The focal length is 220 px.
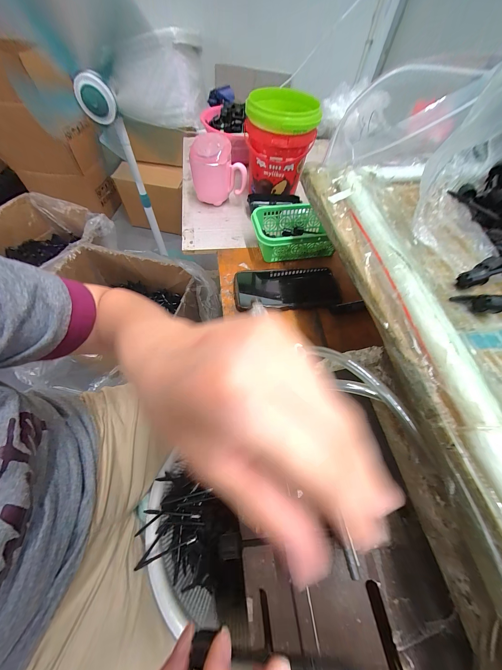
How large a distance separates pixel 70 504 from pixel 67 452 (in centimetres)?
5.5

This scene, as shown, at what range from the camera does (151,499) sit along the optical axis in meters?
0.36

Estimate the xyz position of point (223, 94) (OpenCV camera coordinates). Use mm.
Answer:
(-79, -682, 634)

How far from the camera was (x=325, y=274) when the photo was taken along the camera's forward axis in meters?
0.42

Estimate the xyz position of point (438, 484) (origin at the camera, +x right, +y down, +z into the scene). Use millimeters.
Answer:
(160, 128, 191)

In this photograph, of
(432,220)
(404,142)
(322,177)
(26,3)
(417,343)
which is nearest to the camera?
(417,343)

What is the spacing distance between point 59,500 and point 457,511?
0.35 meters

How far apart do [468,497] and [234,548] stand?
0.519ft

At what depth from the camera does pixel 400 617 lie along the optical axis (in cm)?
15.5

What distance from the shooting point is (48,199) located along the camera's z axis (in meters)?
0.93

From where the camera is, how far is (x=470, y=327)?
0.17m

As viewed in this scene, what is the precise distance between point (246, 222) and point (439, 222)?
12.72 inches

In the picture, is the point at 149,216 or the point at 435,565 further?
the point at 149,216

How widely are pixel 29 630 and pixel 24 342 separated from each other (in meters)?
0.29

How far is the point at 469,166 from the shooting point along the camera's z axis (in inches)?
11.34

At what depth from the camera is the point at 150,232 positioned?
1.53 m

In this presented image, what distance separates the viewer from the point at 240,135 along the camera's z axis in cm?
50.2

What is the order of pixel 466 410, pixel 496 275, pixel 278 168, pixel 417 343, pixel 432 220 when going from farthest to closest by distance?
pixel 278 168, pixel 432 220, pixel 496 275, pixel 417 343, pixel 466 410

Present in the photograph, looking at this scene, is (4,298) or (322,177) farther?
(322,177)

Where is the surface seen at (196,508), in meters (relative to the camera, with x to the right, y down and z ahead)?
(-0.089, 0.283, 0.365)

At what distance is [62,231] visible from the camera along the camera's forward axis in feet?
3.31

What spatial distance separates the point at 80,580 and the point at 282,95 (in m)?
0.79

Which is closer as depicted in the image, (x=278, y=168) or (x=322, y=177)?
(x=322, y=177)
